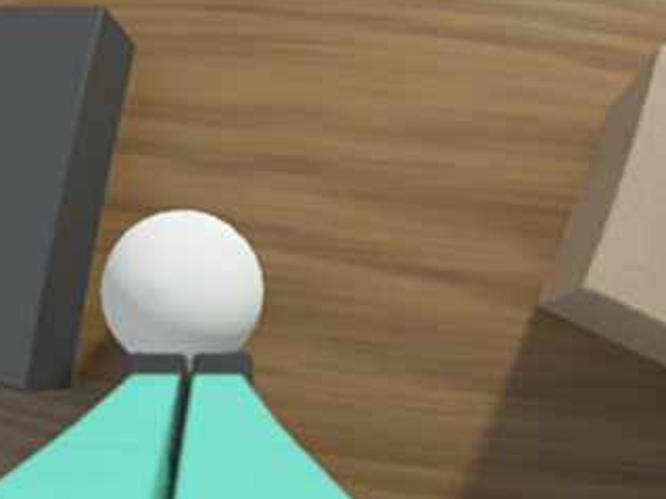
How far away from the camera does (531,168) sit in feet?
0.667

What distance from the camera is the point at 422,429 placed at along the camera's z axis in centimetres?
19.4

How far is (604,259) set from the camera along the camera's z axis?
14.9 cm

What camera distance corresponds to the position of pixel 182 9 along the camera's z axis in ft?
0.719

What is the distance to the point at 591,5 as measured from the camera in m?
0.210

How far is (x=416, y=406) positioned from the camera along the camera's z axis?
7.69 inches

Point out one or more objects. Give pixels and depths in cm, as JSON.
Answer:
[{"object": "ball", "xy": [182, 287], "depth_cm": 16.2}]

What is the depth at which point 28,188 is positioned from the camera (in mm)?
181

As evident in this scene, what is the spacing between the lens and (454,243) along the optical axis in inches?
7.93
